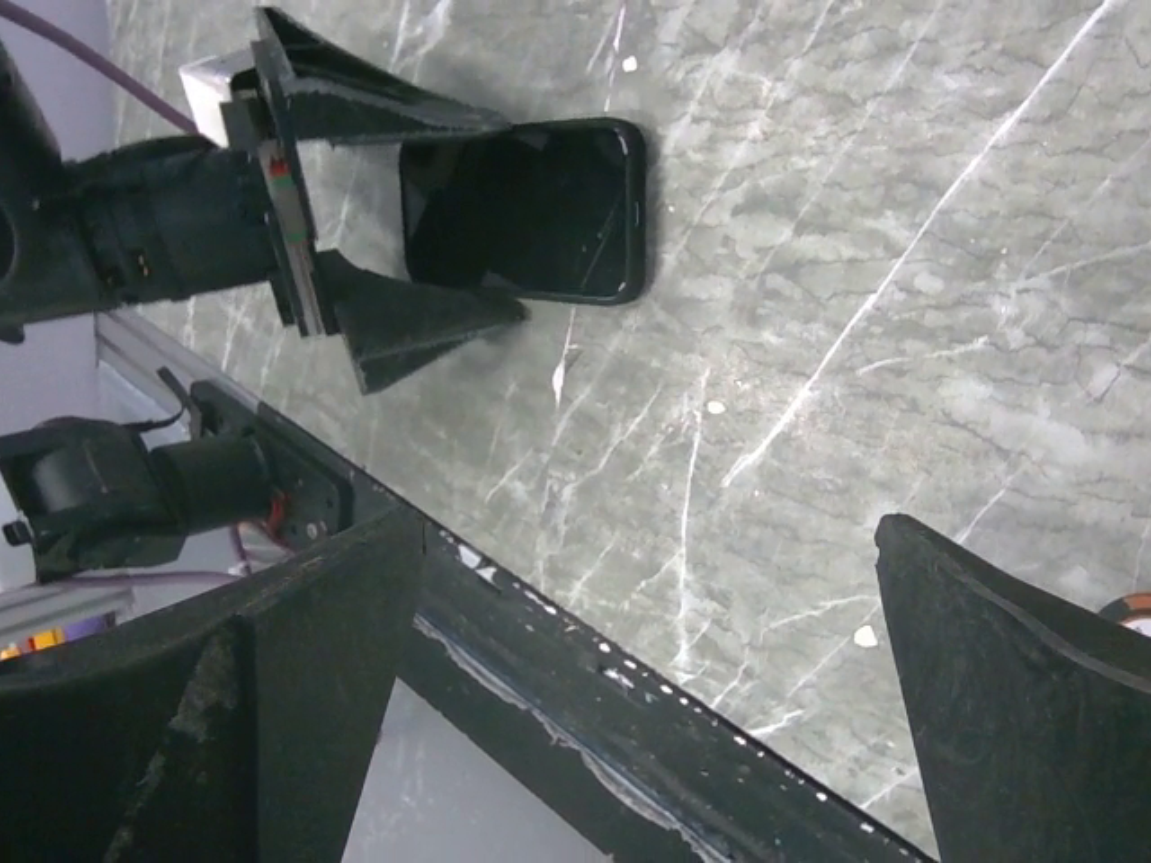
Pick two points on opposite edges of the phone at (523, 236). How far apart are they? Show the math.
Physical size ≈ 7.5 cm
Edges: (523, 124), (523, 297)
Size in pixels = 297 − 124 = 173 px
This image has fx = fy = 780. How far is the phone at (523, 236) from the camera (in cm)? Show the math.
Distance from the camera = focal length × physical size ÷ size in pixels = 780 × 7.5 ÷ 173 = 33.8 cm
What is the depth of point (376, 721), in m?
0.13
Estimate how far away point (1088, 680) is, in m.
0.07
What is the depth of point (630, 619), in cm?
36.9
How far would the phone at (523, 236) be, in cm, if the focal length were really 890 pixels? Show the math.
Distance from the camera = focal length × physical size ÷ size in pixels = 890 × 7.5 ÷ 173 = 38.6 cm
